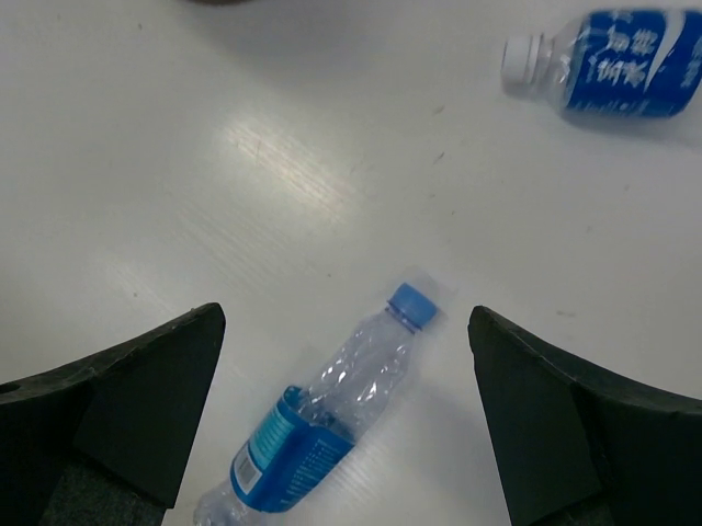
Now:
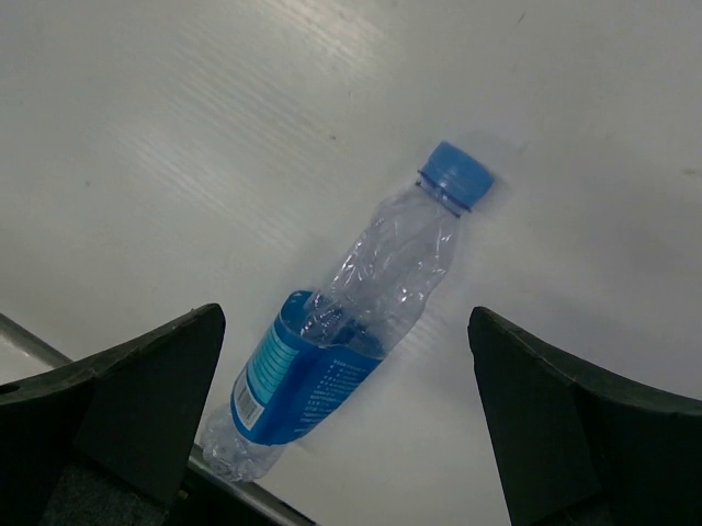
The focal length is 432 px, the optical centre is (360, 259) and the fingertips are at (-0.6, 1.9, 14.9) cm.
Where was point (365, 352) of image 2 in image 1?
[342, 435]
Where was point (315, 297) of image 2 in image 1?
[307, 389]
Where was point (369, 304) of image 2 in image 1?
[347, 396]
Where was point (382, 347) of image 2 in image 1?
[353, 434]
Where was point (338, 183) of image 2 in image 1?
[331, 305]
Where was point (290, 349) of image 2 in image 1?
[288, 423]
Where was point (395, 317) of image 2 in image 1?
[366, 408]
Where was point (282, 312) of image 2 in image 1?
[284, 395]
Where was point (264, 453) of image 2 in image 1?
[254, 521]
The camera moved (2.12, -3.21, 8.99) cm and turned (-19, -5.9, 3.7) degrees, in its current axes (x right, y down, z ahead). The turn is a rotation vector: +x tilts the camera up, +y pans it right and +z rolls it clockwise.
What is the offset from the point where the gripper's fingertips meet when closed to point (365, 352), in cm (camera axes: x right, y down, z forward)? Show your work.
Match in image 1: (342, 435)
Lens distortion: small
With the camera's turn undone = (342, 435) rotated by (19, 5.9, -3.7) degrees = (393, 282)
Parallax in y = 282 - 352 = -70 px
Pixels from centre = 282 - 259 = 23 px
Depth = (focal length · move down - pixels from centre · move ahead) / parallax = (432 · (-3.21) - 23 · 8.99) / (-70) = (-1386.72 - 206.77) / (-70) = -1593.49 / (-70) = 22.8 cm
Right of the camera = (x - centre x) · depth / focal length = (365 - 360) · 22.8 / 432 = 0.3 cm
Down from the camera = (y - centre y) · depth / focal length = (352 - 259) · 22.8 / 432 = 4.9 cm
Offset = (right, down, depth) - fingertips = (0.3, 4.9, 22.8) - (-0.6, 1.9, 14.9) = (0.9, 3.0, 7.9) cm
Between the fingers? no
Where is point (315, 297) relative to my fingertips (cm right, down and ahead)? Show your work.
Match in image 1: (307, 389)
Lens distortion: small
With the camera's turn undone = (307, 389) rotated by (19, 5.9, -3.7) degrees = (357, 243)
Parallax in y = 243 - 297 = -54 px
Pixels from centre = 243 - 259 = -16 px
Depth = (focal length · move down - pixels from centre · move ahead) / parallax = (432 · (-3.21) - (-16) · 8.99) / (-54) = (-1386.72 - (-143.84)) / (-54) = -1242.88 / (-54) = 23.0 cm
Right of the camera = (x - centre x) · depth / focal length = (315 - 360) · 23.0 / 432 = -2.4 cm
Down from the camera = (y - centre y) · depth / focal length = (297 - 259) · 23.0 / 432 = 2.0 cm
Offset = (right, down, depth) - fingertips = (-2.4, 2.0, 23.0) - (-0.6, 1.9, 14.9) = (-1.8, 0.1, 8.1) cm
Between the fingers? no
